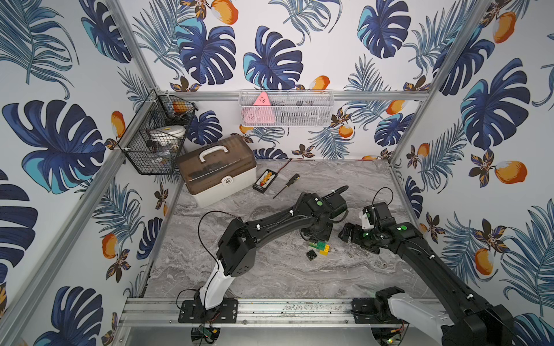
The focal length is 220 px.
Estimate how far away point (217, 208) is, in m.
1.029
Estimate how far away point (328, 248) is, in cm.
87.1
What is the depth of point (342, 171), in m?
1.185
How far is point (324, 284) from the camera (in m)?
0.821
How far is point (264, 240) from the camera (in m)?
0.501
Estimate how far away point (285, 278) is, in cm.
83.7
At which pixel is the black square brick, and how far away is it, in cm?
(311, 255), 87.2 cm
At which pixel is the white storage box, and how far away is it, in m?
(214, 172), 0.901 m
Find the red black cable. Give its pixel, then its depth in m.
(289, 160), 1.234 m
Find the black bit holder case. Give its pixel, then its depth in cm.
(265, 180), 111.4 cm
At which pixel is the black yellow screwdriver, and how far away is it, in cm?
(293, 180), 111.6 cm
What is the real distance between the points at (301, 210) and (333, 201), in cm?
13.9
